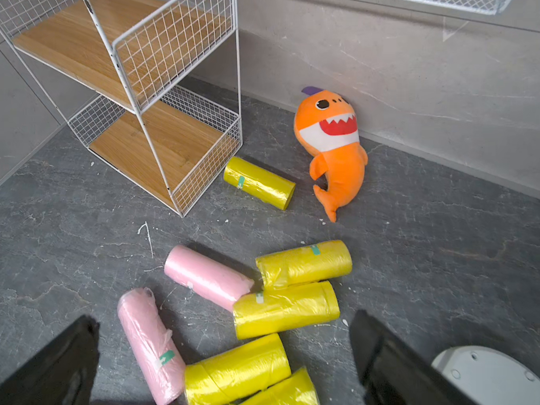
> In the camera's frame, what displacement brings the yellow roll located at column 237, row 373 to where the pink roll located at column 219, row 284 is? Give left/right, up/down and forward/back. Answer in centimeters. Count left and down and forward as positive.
[+2.6, -8.1, +5.9]
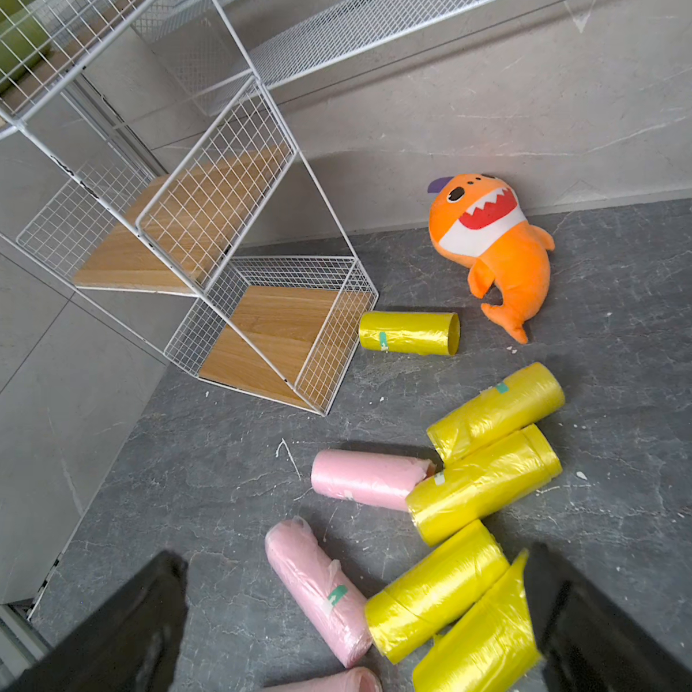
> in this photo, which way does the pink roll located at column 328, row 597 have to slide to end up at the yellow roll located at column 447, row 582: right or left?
right
